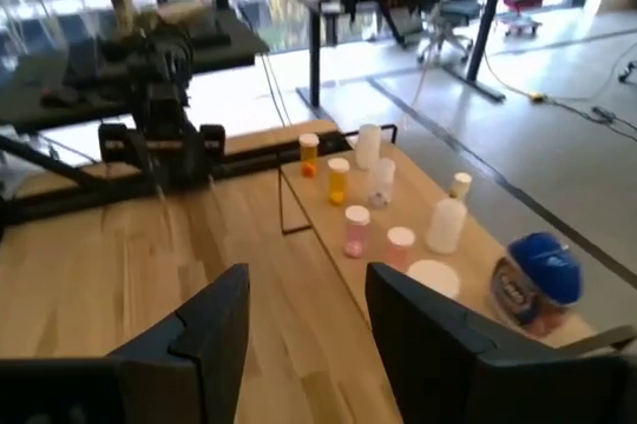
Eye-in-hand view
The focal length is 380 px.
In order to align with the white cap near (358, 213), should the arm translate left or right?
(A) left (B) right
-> B
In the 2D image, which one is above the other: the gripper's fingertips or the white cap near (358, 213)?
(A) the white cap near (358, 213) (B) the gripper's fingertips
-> A
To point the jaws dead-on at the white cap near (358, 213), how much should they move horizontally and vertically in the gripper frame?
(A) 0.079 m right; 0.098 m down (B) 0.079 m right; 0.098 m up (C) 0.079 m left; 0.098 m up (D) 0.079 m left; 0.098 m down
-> A
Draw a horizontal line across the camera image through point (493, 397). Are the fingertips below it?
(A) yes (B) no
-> B
